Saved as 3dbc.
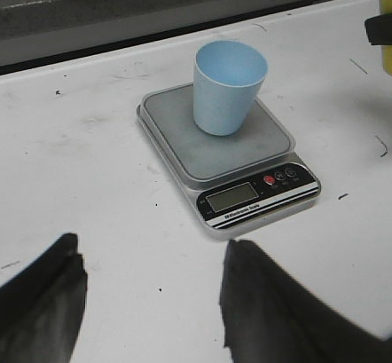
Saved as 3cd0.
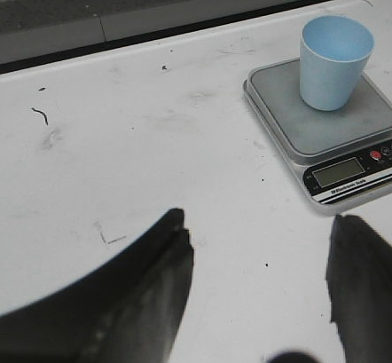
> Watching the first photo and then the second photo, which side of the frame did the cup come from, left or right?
Left.
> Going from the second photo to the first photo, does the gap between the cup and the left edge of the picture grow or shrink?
Shrink.
